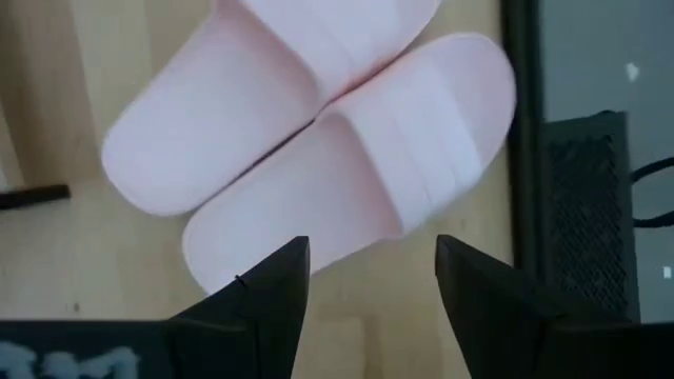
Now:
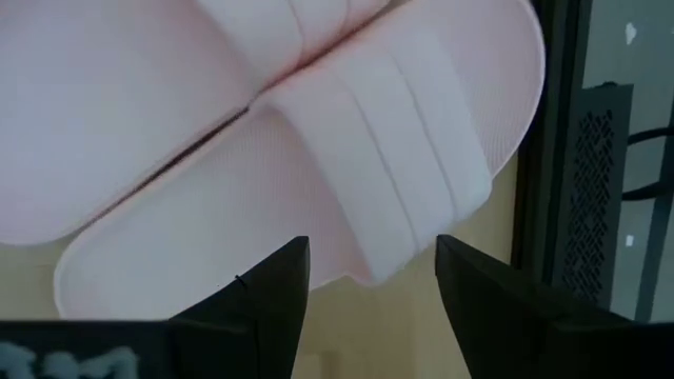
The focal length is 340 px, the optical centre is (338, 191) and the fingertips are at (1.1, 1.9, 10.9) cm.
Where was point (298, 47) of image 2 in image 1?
[348, 77]
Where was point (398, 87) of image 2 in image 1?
[415, 103]
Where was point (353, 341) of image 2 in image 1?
[387, 305]
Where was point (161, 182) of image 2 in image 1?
[257, 171]
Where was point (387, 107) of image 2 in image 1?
[408, 115]
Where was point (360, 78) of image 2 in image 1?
[390, 95]
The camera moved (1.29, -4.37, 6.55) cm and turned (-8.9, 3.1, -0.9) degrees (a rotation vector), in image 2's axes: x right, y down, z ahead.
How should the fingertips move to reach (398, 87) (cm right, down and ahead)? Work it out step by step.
In image 1: (415, 103)
Lens distortion: small
Without the rotation = (415, 103) rotated by (8.9, -3.1, 0.9) degrees = (401, 46)
Parallax in y = 46 - 87 = -41 px
Pixels from centre = 46 - 191 = -145 px
Depth = (focal length * move down - pixels from centre * move ahead) / parallax = (340 * (-4.37) - (-145) * 6.55) / (-41) = (-1485.8 - (-949.75)) / (-41) = -536.05 / (-41) = 13.1 cm
Right of the camera = (x - centre x) * depth / focal length = (398 - 338) * 13.1 / 340 = 2.3 cm
Down from the camera = (y - centre y) * depth / focal length = (87 - 191) * 13.1 / 340 = -4.0 cm
From the fingertips = (right, down, depth) - fingertips = (2.3, -4.0, 13.1) - (1.1, 1.9, 10.9) = (1.2, -5.9, 2.2) cm
Is that point where the fingertips would close? no
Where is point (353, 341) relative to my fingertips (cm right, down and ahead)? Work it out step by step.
In image 1: (387, 305)
Lens distortion: small
Without the rotation = (387, 305) rotated by (8.9, -3.1, 0.9) degrees = (365, 249)
Parallax in y = 249 - 341 = -92 px
Pixels from centre = 249 - 191 = 58 px
Depth = (focal length * move down - pixels from centre * move ahead) / parallax = (340 * (-4.37) - 58 * 6.55) / (-92) = (-1485.8 - 379.9) / (-92) = -1865.7 / (-92) = 20.3 cm
Right of the camera = (x - centre x) * depth / focal length = (353 - 338) * 20.3 / 340 = 0.9 cm
Down from the camera = (y - centre y) * depth / focal length = (341 - 191) * 20.3 / 340 = 9.0 cm
From the fingertips = (right, down, depth) - fingertips = (0.9, 9.0, 20.3) - (1.1, 1.9, 10.9) = (-0.2, 7.1, 9.4) cm
Is that point where the fingertips would close? no
